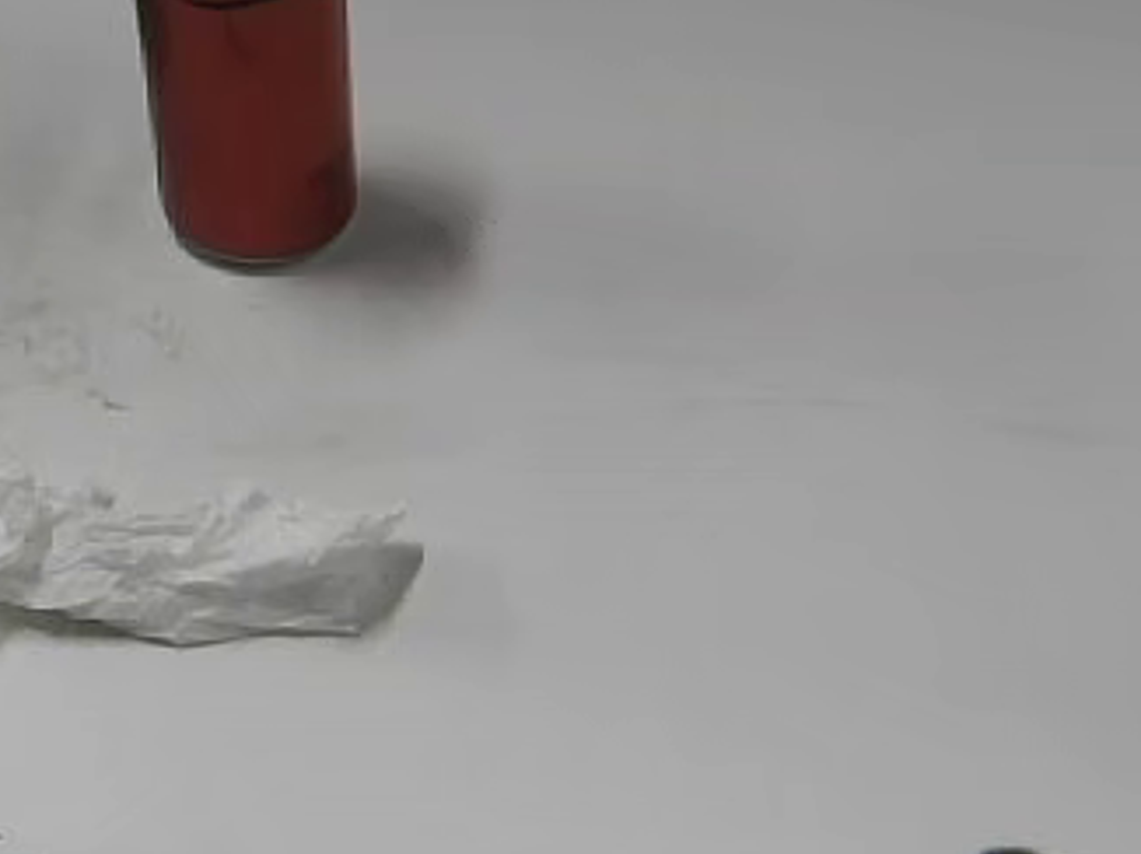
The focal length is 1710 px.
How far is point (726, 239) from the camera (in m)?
0.498
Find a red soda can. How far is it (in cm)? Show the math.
Position in the image: (239, 54)
Endpoints: (149, 71), (348, 63)
Size in the image = sqrt((348 - 149)^2 + (71 - 63)^2) = 199 px
Actual size ≈ 5.1 cm
Distance = focal length * actual size / size in the image = 1710 * 5.1 / 199 = 43.8 cm
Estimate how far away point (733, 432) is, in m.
0.446
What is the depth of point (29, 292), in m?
0.475
